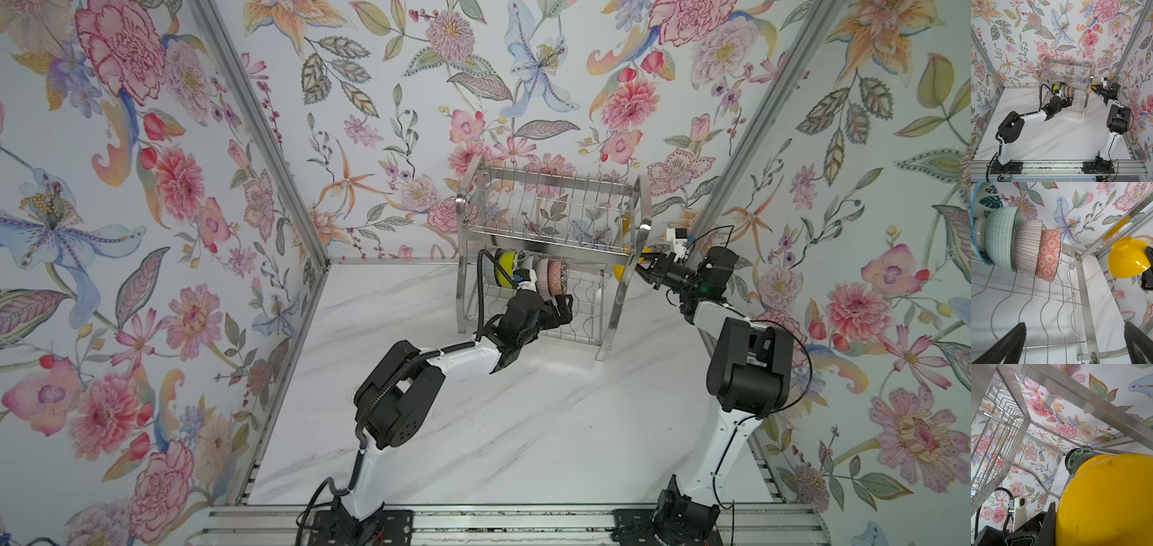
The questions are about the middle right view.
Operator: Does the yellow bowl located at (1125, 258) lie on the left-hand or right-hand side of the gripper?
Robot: Right.
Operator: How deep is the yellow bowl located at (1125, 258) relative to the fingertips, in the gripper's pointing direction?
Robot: Approximately 15.5 centimetres.
